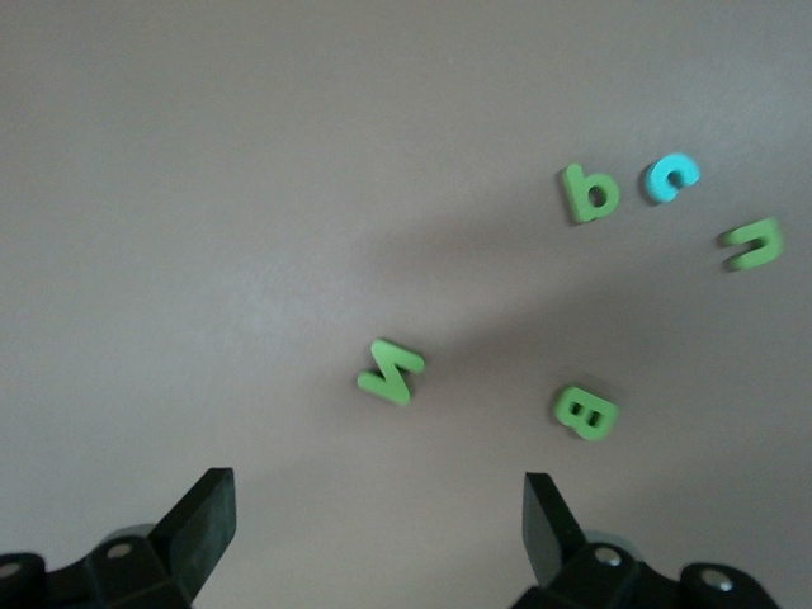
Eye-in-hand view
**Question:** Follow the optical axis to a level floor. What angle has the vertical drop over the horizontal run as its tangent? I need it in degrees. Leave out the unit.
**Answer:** 85

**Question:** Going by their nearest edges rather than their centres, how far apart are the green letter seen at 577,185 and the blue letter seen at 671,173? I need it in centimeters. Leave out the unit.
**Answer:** 1.6

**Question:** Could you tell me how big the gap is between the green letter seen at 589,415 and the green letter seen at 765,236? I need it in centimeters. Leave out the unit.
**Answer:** 10.8

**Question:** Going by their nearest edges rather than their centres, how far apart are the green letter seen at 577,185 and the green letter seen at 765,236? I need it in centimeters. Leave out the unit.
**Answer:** 6.8

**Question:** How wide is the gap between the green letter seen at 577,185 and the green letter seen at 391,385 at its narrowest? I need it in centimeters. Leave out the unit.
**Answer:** 12.2

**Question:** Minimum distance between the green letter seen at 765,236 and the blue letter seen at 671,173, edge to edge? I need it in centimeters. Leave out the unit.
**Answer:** 3.7

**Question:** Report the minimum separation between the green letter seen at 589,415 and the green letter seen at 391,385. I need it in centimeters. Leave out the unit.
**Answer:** 8.3

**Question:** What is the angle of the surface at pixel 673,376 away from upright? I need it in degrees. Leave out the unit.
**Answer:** 90

